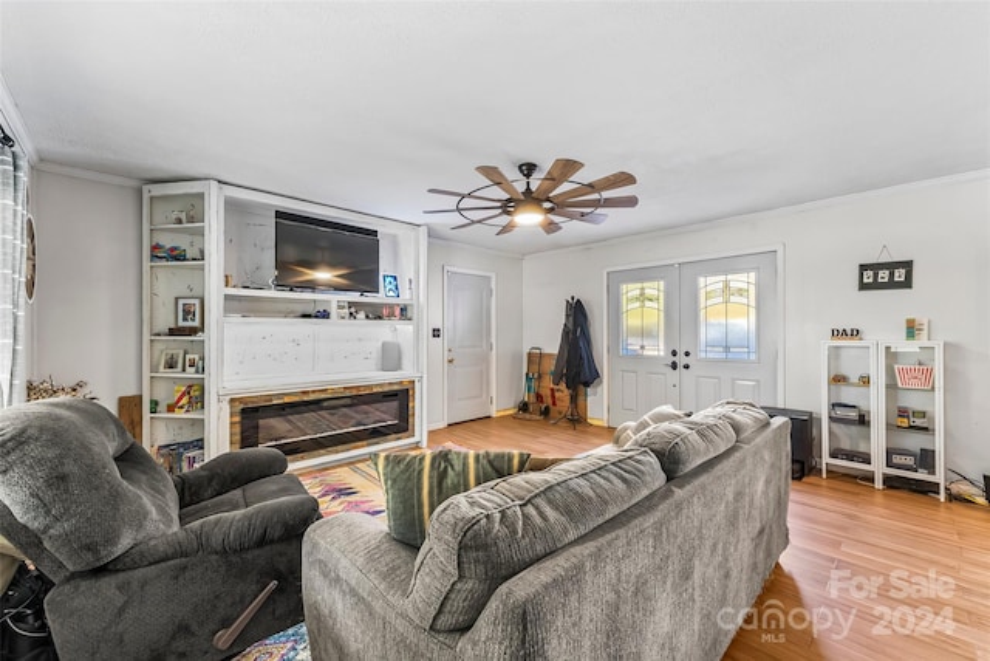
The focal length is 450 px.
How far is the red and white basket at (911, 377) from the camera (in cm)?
336.4
